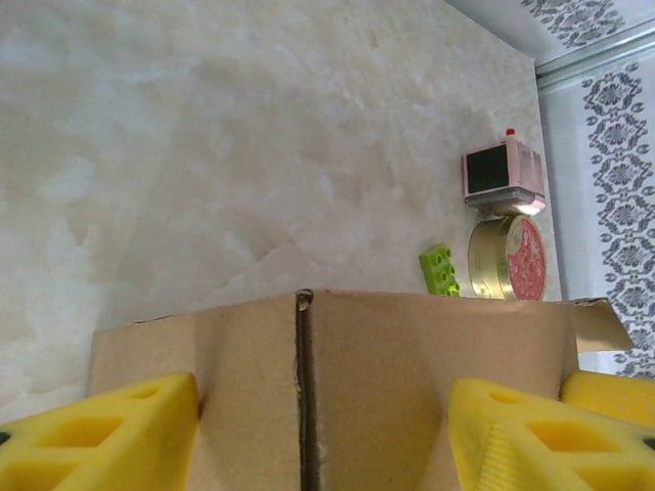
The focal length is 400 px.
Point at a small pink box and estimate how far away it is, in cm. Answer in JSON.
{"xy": [501, 173], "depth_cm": 37.8}
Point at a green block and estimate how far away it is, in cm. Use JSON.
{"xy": [437, 268], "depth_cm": 35.1}
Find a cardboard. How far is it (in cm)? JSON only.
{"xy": [325, 386], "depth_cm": 7.3}
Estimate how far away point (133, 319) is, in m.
0.194
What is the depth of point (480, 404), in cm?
7.6
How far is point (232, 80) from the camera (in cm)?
24.3
